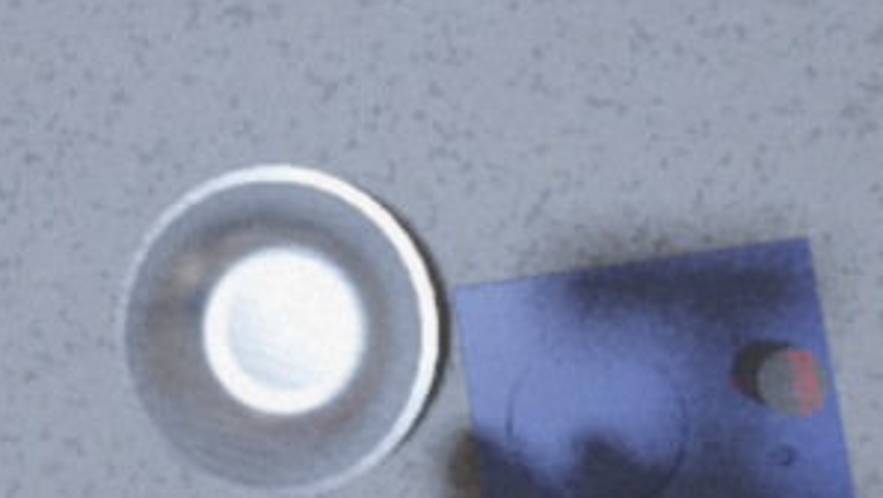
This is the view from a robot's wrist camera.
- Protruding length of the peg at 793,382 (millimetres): 23
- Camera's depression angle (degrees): 86
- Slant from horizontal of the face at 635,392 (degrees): 0
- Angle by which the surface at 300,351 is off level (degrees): 0
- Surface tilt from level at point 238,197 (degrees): 53
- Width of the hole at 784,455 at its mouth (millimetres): 6
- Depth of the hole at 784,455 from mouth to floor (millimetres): 4
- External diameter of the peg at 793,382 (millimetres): 16
